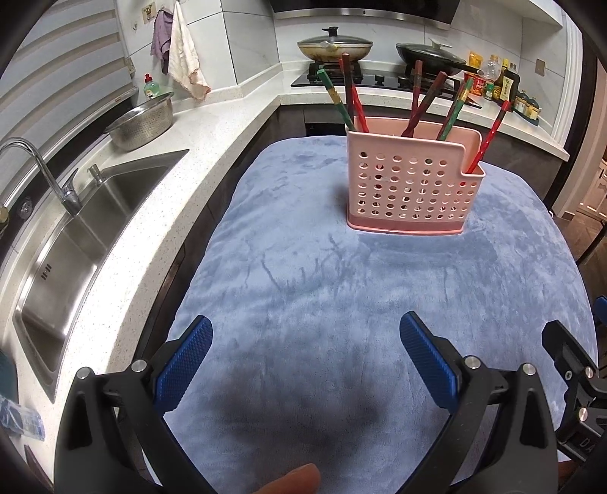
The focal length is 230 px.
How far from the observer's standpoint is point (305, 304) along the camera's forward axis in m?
0.259

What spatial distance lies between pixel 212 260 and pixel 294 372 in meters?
0.197

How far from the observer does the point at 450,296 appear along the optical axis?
0.238 meters

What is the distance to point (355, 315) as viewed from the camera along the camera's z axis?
9.59 inches

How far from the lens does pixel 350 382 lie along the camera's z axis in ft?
0.651

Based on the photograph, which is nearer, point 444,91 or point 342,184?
point 342,184

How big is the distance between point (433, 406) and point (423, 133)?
32.0cm

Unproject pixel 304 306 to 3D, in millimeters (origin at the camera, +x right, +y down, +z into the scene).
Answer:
(1, 67, 257)

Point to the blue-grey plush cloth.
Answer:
(342, 285)

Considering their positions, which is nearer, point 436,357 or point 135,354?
point 436,357

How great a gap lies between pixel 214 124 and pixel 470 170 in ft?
1.975

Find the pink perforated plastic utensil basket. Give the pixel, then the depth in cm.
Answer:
[412,186], 25.3 cm

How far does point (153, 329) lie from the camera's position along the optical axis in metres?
0.259

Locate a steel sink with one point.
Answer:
(76, 236)

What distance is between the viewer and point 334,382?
20.1 cm

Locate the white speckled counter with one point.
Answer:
[197,158]

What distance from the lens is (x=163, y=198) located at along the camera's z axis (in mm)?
344

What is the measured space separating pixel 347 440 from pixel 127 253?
365 millimetres

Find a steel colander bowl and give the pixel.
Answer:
(142, 122)

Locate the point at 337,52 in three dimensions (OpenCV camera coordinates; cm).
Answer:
(12.8, -73.6, 65.4)

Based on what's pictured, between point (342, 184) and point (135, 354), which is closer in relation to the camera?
point (135, 354)

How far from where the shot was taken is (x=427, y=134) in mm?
250
